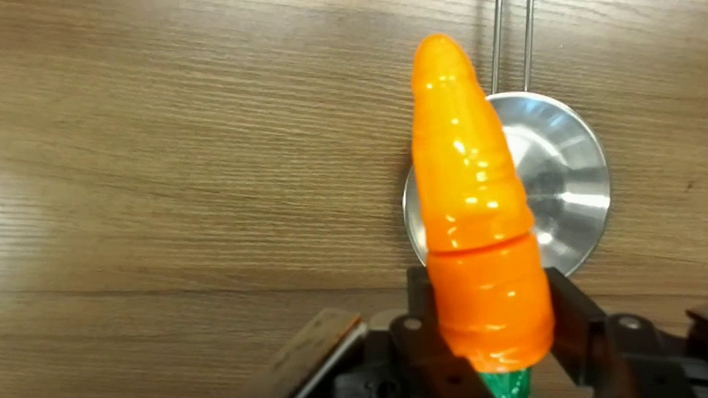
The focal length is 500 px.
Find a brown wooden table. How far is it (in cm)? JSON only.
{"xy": [168, 206], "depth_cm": 33.6}
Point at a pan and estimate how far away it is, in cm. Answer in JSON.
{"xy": [569, 185], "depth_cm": 35.3}
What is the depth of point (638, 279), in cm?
38.4
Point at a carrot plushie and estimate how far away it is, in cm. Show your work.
Location: (479, 206)
Edge pixels: (426, 230), (528, 209)
Span in pixels = √((528 − 426)² + (230 − 209)²) = 104 px
Physical span ≈ 3.0 cm
Depth = focal length × physical span ÷ span in pixels = 500 × 3.0 ÷ 104 = 14.4 cm
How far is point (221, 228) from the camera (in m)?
0.345
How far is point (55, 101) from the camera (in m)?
0.312
